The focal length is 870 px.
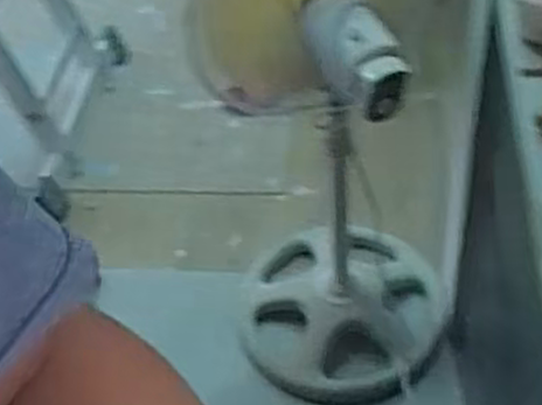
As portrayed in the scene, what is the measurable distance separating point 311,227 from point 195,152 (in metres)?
0.41

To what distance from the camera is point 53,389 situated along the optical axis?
0.39 meters

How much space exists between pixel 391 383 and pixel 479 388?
0.544 ft

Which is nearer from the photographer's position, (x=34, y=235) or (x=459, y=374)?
(x=34, y=235)

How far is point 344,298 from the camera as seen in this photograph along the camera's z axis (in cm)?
180.1

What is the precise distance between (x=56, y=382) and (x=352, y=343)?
1.39 meters

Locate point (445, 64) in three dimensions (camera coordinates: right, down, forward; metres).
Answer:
(0.415, -0.327, 2.020)

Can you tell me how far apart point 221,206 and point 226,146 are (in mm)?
230

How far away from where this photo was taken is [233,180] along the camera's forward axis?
2.12 m

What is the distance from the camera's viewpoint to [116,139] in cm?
226.2

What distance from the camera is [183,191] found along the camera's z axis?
207.6cm

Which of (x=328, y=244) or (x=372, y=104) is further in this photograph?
(x=328, y=244)

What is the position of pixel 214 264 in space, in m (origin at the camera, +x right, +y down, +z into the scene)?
(-0.119, 0.131, 1.887)

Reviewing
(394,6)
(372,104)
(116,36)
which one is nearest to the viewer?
(372,104)

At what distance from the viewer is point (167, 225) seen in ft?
6.47

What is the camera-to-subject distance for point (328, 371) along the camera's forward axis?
1706 mm

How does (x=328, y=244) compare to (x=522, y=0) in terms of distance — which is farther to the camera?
(x=328, y=244)

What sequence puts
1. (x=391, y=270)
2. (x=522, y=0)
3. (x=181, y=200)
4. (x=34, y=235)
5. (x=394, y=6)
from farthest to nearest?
(x=181, y=200) > (x=391, y=270) > (x=394, y=6) > (x=522, y=0) > (x=34, y=235)

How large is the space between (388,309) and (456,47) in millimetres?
646

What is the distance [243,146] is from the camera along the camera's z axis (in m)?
2.19

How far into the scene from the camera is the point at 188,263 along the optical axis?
1.90 meters

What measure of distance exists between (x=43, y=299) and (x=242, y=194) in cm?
173.5

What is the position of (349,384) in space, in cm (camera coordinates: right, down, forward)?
(15.2, 34.6, 167.9)
